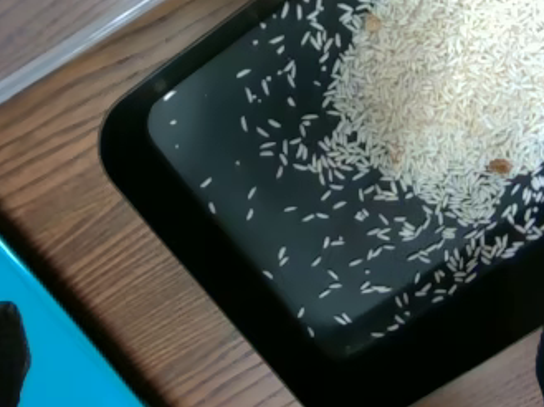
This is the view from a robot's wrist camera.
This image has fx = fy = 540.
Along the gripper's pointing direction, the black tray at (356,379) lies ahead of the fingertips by 124 millimetres.
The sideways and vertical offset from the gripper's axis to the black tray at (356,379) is 38 millimetres to the right and 153 millimetres down.
